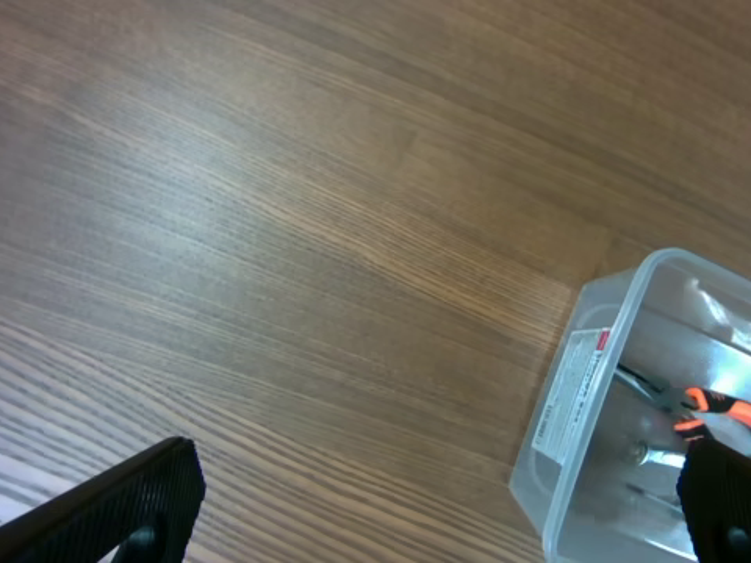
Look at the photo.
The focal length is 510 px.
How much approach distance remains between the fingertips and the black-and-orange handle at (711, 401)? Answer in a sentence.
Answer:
The fingertips would draw level with the black-and-orange handle at (711, 401) after a forward move of 22.2 centimetres.
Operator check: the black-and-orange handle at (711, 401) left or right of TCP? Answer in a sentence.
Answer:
The side of the gripper that the black-and-orange handle at (711, 401) is on is the right.
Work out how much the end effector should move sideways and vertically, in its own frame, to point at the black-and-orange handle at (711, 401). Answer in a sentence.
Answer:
The alignment correction needed for the black-and-orange handle at (711, 401) in the end effector's frame is 19.3 centimetres right and 16.6 centimetres down.
